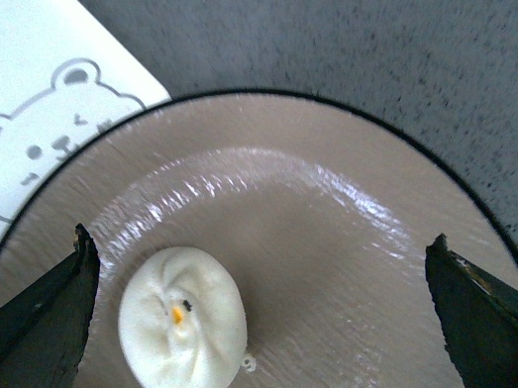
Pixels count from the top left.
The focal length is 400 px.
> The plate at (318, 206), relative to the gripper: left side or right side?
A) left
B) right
B
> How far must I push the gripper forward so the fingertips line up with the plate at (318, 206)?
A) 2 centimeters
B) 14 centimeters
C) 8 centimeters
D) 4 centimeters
C
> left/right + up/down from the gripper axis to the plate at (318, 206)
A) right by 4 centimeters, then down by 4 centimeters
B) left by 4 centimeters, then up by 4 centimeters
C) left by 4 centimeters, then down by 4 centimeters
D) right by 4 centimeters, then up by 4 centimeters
A
